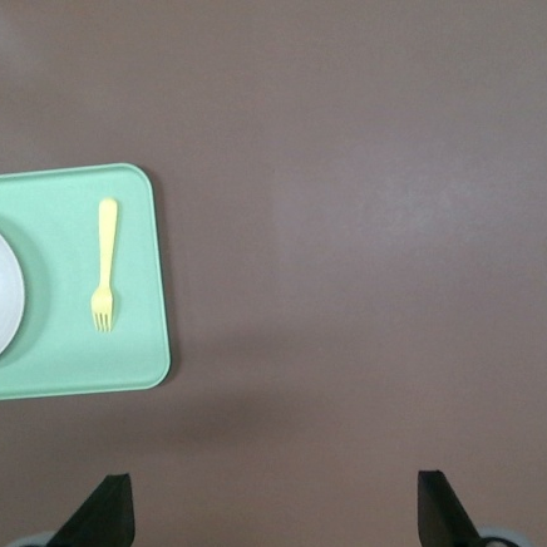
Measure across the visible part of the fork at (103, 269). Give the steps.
Physical size ≈ 15.6 cm
Edges: (101, 330), (107, 199)
Size in the image = sqrt((107 - 101)^2 + (330 - 199)^2) = 131 px
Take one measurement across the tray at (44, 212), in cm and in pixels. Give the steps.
Physical size ≈ 26.6 cm
Edges: (21, 174), (38, 395)
Size in the image = sqrt((38 - 21)^2 + (395 - 174)^2) = 222 px
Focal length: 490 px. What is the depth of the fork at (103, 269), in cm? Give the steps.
Distance from the camera = focal length * physical size / size in the image = 490 * 15.6 / 131 = 58.4 cm
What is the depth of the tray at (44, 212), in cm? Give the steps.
Distance from the camera = focal length * physical size / size in the image = 490 * 26.6 / 222 = 58.7 cm
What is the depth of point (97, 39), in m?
0.557
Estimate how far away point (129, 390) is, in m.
0.589
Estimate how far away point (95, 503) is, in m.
0.128
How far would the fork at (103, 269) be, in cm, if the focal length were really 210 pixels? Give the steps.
Distance from the camera = focal length * physical size / size in the image = 210 * 15.6 / 131 = 25.0 cm
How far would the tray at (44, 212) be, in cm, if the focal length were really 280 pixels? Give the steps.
Distance from the camera = focal length * physical size / size in the image = 280 * 26.6 / 222 = 33.5 cm
